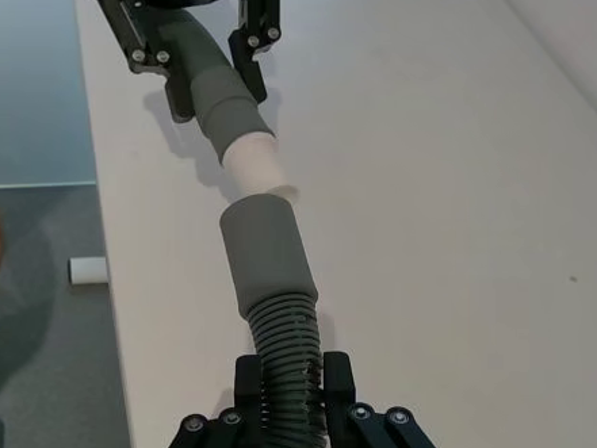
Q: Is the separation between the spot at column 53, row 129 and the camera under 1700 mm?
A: yep
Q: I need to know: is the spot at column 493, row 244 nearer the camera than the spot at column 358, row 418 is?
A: nope
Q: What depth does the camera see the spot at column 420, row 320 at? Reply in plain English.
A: The range from the camera to the spot at column 420, row 320 is 335 mm.
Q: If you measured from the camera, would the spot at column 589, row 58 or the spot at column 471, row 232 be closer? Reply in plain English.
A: Of the spot at column 589, row 58 and the spot at column 471, row 232, nearest the camera position is the spot at column 471, row 232.
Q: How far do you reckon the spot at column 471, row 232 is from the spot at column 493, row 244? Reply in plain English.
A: Going straight from the spot at column 471, row 232 to the spot at column 493, row 244 covers 17 mm.
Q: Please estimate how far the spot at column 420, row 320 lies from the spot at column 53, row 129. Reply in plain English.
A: The spot at column 53, row 129 lies at a distance from the spot at column 420, row 320 of about 978 mm.
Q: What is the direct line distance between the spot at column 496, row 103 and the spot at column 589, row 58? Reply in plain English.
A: A straight line from the spot at column 496, row 103 to the spot at column 589, row 58 would be 132 mm long.
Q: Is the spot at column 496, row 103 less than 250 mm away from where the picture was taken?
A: nope
